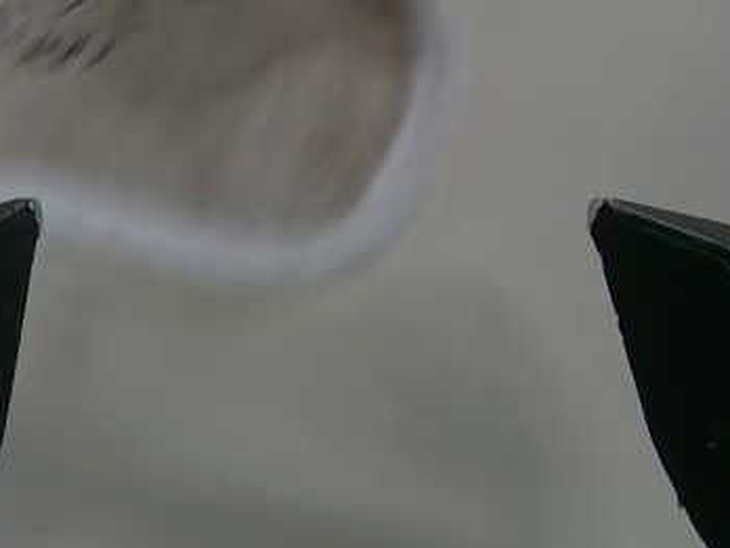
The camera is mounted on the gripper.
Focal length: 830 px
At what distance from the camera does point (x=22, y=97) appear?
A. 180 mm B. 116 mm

A.

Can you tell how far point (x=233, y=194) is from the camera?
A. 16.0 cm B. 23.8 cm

A.

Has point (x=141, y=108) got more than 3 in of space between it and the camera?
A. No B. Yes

B.

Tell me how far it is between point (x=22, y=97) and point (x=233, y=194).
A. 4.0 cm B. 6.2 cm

B.

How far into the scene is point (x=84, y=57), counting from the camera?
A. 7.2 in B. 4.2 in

A.

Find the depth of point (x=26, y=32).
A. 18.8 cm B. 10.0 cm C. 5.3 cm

A.

